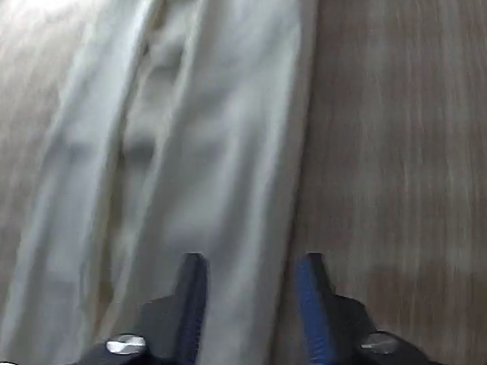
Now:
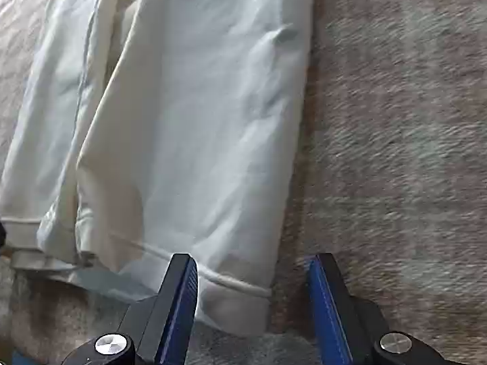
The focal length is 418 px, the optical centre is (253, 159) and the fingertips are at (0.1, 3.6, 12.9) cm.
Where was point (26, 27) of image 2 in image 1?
[9, 181]
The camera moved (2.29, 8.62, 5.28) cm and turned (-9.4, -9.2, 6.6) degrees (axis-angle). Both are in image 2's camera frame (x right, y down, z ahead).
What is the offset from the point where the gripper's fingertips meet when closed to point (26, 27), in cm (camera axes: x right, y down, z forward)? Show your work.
In image 1: (9, 181)
Lens distortion: too large to triangulate
Depth by eye ≈ 26.9 cm
Right of the camera ≈ -17.0 cm
Down from the camera ≈ -9.9 cm
Offset = (right, down, depth) - fingertips = (-17.0, -9.9, 26.9) - (0.1, 3.6, 12.9) = (-17.1, -13.5, 14.0) cm
Between the fingers? no
